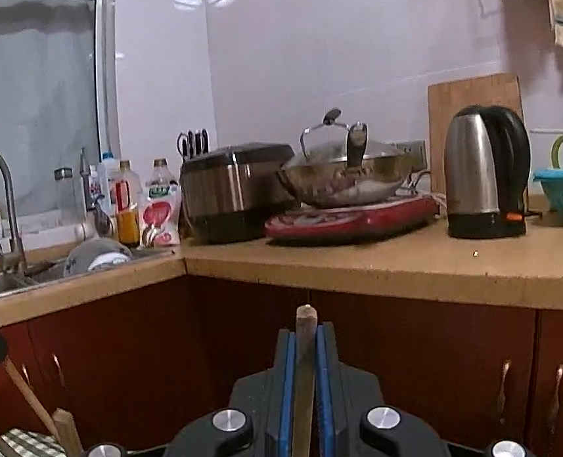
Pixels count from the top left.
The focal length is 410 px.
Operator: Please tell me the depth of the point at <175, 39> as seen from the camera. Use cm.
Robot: The depth is 151.7 cm.
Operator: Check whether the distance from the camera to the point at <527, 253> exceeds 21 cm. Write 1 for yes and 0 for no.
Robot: 1
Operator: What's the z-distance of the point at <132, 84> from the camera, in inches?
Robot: The camera is 54.7 in from the point at <132, 84>.
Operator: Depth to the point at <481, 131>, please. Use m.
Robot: I'd say 0.608 m.
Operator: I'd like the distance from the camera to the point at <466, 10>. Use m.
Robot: The depth is 0.873 m.
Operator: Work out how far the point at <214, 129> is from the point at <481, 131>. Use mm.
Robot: Around 1247 mm.
